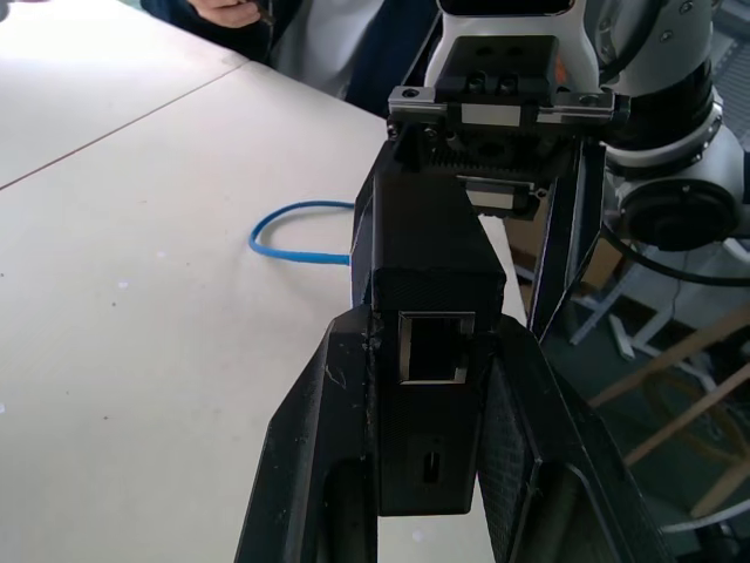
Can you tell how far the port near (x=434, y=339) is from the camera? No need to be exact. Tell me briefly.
The depth is 77mm.

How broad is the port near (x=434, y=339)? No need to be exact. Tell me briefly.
Around 11mm across.

